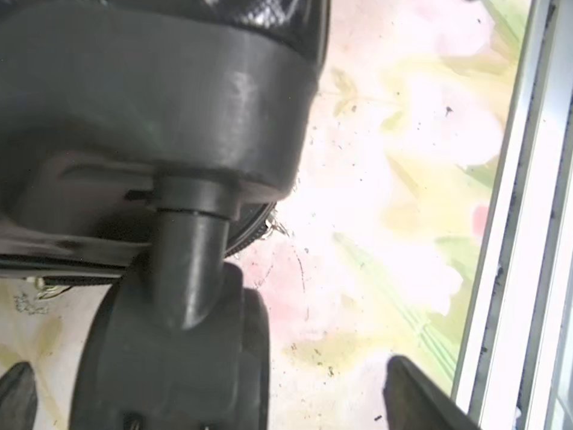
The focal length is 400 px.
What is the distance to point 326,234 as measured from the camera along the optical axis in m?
0.306

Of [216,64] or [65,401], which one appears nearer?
[216,64]

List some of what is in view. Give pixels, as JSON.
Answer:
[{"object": "smooth double wheel", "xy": [174, 384]}]

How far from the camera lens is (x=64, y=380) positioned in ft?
0.864

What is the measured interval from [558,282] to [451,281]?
0.077 m

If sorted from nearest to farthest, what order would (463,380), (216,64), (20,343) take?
(216,64), (20,343), (463,380)

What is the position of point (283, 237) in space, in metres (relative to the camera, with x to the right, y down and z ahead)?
(-0.005, 0.013, 0.299)

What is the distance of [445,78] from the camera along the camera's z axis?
13.14 inches

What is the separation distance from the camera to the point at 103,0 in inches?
2.62

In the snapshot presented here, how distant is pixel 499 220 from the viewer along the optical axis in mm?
332

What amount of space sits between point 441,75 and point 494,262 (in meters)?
0.136

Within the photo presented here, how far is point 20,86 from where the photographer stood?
65 millimetres

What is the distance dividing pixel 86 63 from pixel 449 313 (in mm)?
305

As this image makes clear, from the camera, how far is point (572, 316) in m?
0.335

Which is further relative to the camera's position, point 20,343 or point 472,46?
point 472,46

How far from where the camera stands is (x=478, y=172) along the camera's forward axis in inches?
13.08

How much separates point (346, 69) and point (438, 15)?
0.292 ft

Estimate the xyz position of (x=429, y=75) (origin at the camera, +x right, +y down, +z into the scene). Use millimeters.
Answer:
(109, -104, 332)
